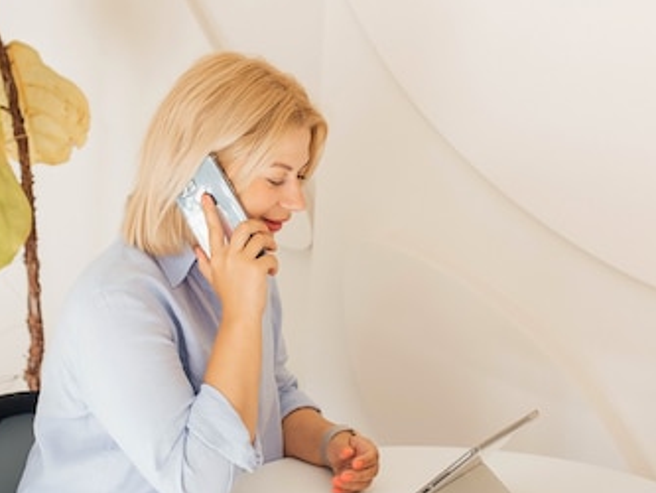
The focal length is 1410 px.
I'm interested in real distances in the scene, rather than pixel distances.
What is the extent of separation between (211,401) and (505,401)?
80 cm

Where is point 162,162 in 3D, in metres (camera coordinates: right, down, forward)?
(-0.23, -0.12, 1.97)

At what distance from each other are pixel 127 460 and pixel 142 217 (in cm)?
34

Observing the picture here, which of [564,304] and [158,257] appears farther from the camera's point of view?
[564,304]

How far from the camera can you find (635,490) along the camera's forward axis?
81.5 inches

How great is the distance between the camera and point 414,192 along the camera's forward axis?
8.32 feet

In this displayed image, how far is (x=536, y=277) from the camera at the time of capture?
2.40 metres

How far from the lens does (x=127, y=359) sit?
1.82 m

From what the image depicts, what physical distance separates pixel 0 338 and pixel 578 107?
60.7 inches

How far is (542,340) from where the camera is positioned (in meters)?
2.41

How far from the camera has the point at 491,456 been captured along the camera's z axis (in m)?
2.21

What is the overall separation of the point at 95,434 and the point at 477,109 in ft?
2.97

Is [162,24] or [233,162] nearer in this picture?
[233,162]

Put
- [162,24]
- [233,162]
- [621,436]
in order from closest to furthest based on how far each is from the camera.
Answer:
1. [233,162]
2. [621,436]
3. [162,24]

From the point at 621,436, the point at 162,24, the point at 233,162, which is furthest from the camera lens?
the point at 162,24

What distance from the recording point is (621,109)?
2.26 metres

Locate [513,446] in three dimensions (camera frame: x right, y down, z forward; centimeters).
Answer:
(33, 36, 252)

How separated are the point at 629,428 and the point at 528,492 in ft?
1.18

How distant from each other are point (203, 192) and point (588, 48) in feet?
2.37

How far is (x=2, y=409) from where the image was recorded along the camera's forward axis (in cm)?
209

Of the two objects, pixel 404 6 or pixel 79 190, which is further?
pixel 79 190

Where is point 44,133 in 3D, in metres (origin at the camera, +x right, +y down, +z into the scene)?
(-0.52, -0.21, 2.58)

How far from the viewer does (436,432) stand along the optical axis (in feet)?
8.50
